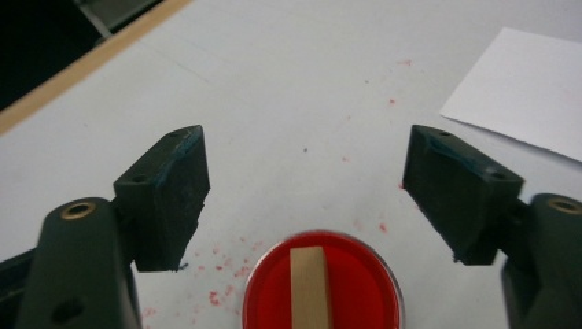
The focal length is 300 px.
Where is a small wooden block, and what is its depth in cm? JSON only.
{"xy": [309, 285], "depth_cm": 12.6}
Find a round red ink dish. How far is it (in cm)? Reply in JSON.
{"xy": [364, 291], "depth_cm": 14.3}
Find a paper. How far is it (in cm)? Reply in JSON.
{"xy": [516, 98], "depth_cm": 19.7}
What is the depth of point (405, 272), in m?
0.16
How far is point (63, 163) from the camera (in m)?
0.27
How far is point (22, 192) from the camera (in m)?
0.26
